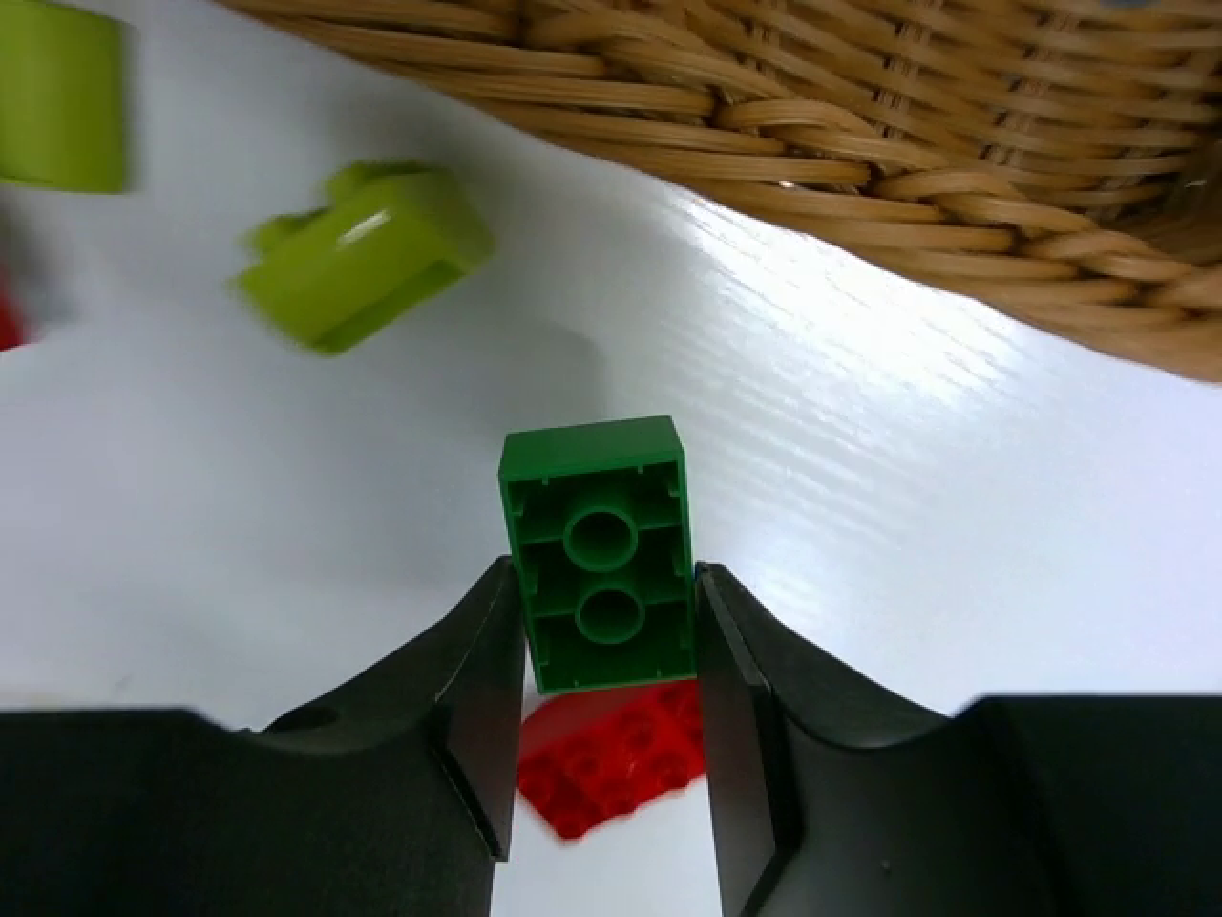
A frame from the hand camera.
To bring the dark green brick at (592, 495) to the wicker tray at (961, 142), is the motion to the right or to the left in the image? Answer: Right
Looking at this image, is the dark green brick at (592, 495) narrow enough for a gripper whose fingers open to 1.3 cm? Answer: No
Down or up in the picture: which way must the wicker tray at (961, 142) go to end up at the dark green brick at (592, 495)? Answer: Down
